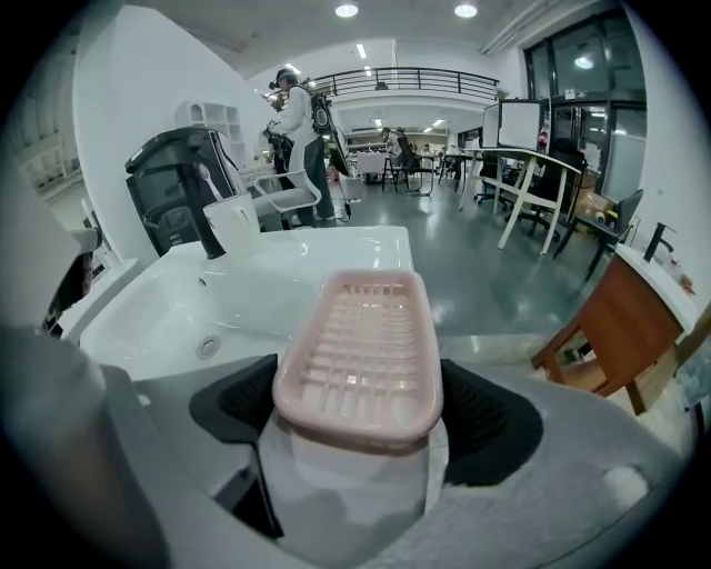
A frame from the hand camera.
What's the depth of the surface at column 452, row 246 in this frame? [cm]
It's roughly 112.7 cm from the lens.
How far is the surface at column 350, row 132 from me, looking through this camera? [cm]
Roughly 451.0 cm.
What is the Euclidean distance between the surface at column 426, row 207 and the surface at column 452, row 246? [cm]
About 103.9 cm.
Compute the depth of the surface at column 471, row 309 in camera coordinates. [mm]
Roughly 675 mm.
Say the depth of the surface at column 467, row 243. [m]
1.137 m or so.
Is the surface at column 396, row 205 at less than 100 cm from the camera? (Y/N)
N
